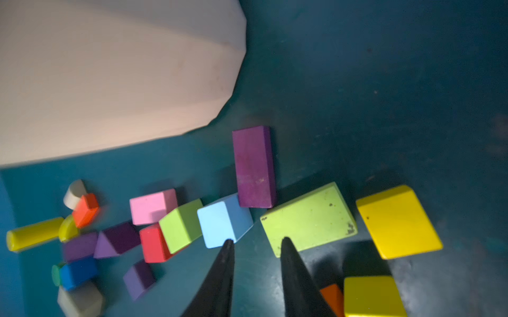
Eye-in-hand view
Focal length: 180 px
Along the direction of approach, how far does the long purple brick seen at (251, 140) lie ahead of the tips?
approx. 6.4 cm
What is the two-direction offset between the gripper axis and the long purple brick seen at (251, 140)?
left by 0.3 cm, then up by 3.2 cm
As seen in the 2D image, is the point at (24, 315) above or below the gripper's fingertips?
below
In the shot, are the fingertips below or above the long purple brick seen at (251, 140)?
below
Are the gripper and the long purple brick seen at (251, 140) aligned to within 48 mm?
yes
